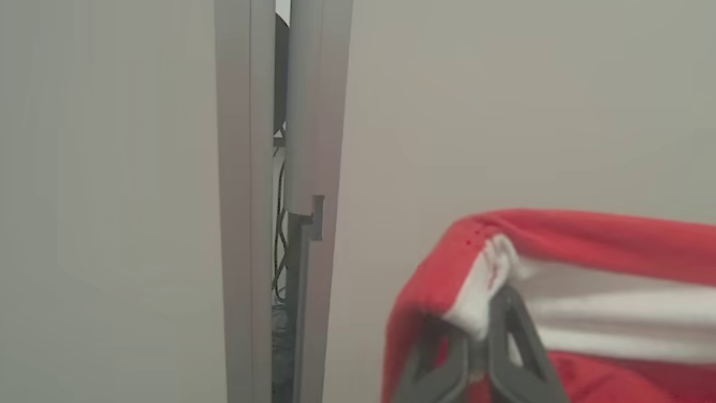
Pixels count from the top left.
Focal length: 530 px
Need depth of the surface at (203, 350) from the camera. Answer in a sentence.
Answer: I'd estimate 39.0 cm.
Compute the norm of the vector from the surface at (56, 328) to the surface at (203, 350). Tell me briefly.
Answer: Roughly 8.6 cm.
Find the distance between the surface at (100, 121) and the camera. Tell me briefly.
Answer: Approximately 32.4 cm.
